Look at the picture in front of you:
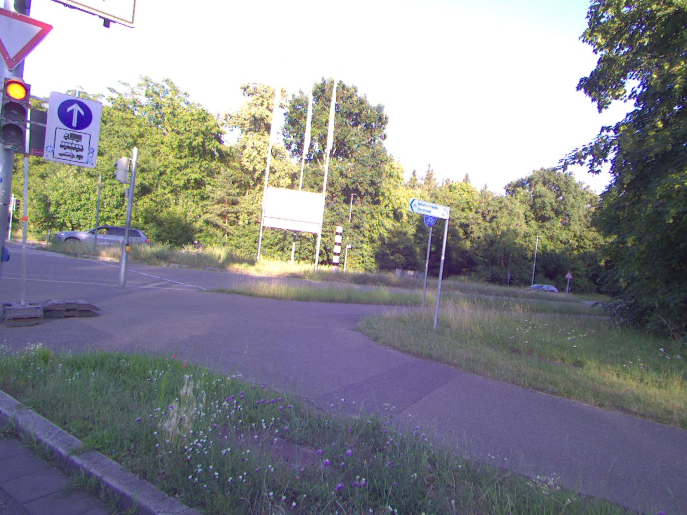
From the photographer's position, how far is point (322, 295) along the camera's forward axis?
13370 millimetres

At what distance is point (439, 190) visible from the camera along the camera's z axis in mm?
74365

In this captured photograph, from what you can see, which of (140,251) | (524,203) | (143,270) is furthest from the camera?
(524,203)

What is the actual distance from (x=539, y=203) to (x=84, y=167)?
72.8 metres

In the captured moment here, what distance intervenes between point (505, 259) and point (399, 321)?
2469 inches

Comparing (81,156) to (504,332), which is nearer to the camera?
(81,156)

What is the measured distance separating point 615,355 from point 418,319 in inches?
162

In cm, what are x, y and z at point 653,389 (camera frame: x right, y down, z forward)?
(412, 169, 535)

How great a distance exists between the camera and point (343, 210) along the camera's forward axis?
157ft

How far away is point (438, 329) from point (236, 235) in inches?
1544

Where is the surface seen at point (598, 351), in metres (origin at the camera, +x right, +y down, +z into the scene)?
(5.13, 1.82, 8.18)

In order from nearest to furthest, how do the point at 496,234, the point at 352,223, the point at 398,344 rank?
the point at 398,344 < the point at 352,223 < the point at 496,234

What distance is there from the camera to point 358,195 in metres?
50.6

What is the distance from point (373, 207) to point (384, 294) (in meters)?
41.6

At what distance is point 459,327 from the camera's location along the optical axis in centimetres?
895

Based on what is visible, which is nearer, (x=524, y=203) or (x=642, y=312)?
(x=642, y=312)

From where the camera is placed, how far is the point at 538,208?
6976 centimetres

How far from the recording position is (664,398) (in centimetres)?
520

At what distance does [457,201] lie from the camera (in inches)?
2862

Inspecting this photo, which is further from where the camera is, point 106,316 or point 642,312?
point 642,312

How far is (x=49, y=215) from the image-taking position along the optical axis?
132 ft

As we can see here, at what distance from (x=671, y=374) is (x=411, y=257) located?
4692 cm

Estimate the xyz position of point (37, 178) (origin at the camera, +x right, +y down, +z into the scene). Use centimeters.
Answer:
(-3119, -777, 4567)
